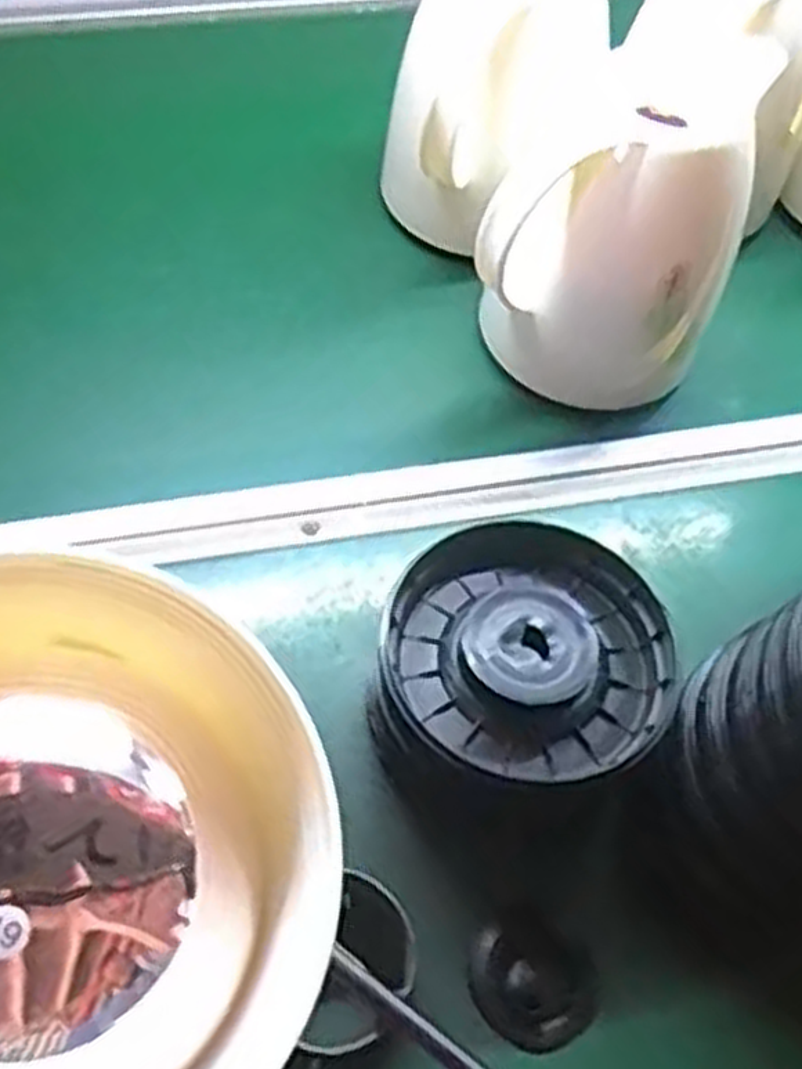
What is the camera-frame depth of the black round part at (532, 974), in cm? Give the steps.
Opposite edges: (532, 911), (532, 1054)
True size parallel to the image plane ≈ 7.0 cm
Apparent size = 1054 − 911 = 143 px
Focal length ≈ 1050 px
Distance = focal length × true size ÷ apparent size = 1050 × 7.0 ÷ 143 = 51.4 cm
